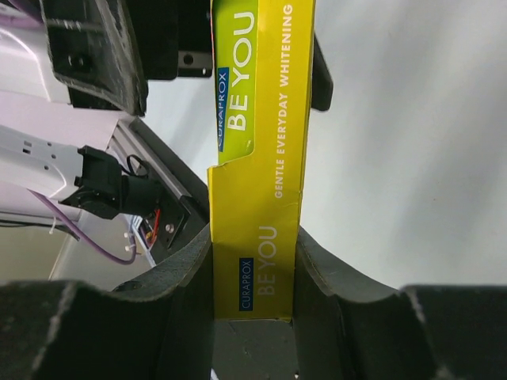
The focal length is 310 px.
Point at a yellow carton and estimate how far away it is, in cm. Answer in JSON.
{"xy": [263, 37], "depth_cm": 9.3}
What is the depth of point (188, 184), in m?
0.493
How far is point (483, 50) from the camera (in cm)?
24.2
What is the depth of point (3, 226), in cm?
68.8
